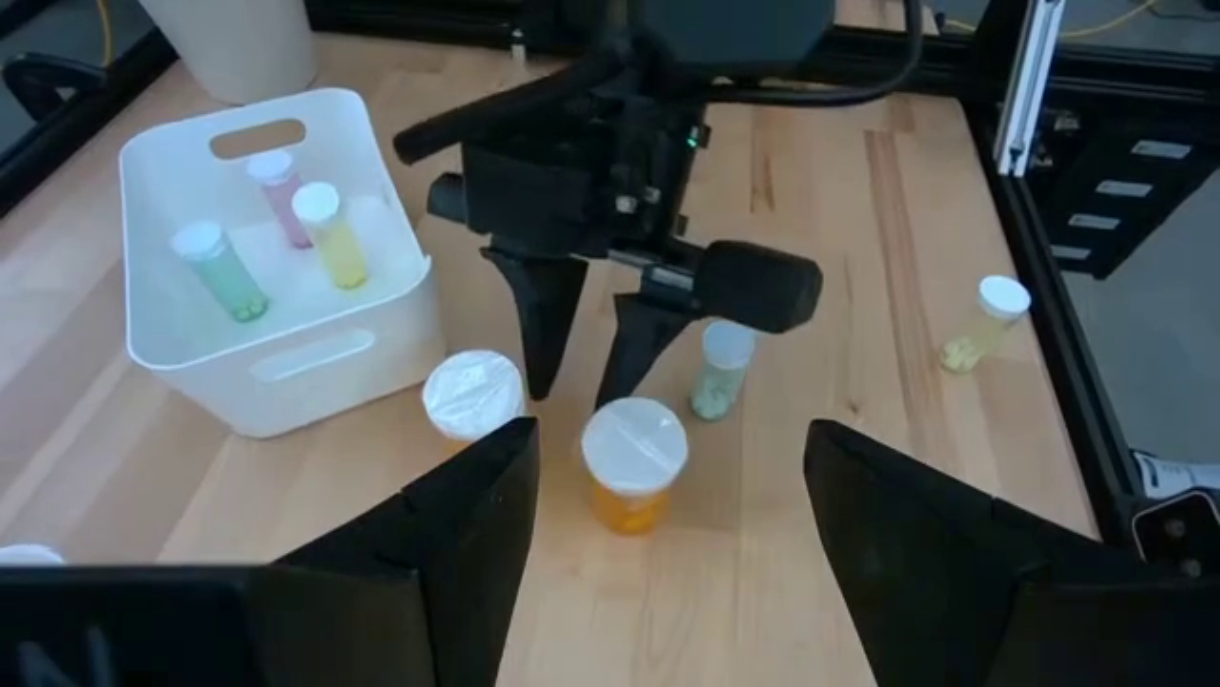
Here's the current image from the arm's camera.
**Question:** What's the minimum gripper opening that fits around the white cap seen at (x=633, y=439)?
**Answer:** 4.5 centimetres.

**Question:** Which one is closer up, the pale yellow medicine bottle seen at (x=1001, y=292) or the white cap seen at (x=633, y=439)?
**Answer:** The white cap.

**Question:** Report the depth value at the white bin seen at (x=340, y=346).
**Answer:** 30.4 centimetres.

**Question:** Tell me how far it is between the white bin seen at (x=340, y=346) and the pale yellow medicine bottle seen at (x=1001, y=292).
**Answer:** 35.0 centimetres.

